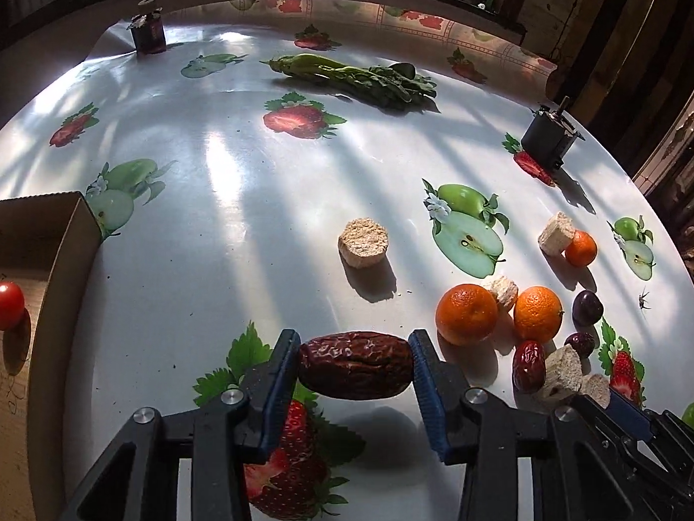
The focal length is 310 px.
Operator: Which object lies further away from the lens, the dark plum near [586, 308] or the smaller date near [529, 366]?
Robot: The dark plum
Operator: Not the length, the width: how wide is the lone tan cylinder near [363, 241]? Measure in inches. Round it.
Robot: 1 inch
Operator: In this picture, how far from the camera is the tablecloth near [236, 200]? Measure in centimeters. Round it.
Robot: 19 centimeters
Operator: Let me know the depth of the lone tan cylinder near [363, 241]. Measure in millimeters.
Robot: 168 millimeters
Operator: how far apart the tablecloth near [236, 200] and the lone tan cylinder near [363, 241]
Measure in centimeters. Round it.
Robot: 9 centimeters
